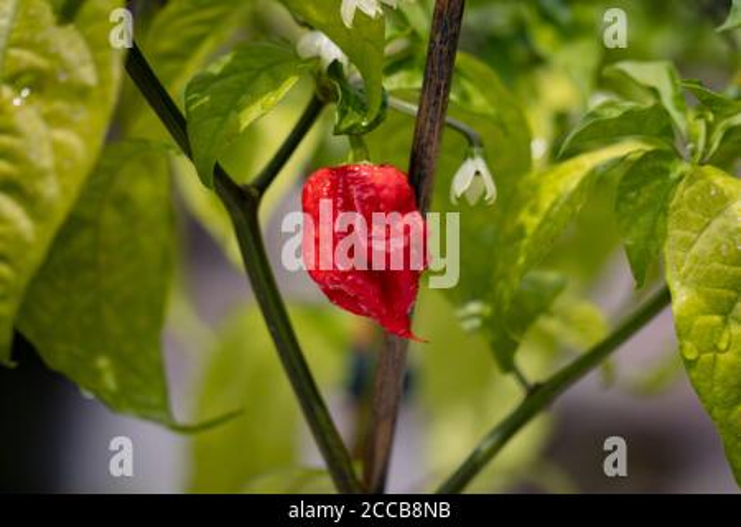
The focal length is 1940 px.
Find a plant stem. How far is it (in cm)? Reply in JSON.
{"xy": [259, 277], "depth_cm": 56.5}
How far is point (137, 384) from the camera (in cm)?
63.8
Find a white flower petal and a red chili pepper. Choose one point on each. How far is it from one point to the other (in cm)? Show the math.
White flower petal: at (486, 180), depth ~ 54.9 cm
Red chili pepper: at (366, 244), depth ~ 52.2 cm
Gap in the image plane ~ 3.9 cm
Depth gap = 54.9 - 52.2 = 2.7 cm
Distance = sqrt(gap in the image plane**2 + depth gap**2) = sqrt(3.9**2 + 2.7**2) = 4.7 cm
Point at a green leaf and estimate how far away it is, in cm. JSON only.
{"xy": [111, 284], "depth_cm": 64.2}
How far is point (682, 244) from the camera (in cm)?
51.7
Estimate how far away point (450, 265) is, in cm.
62.6
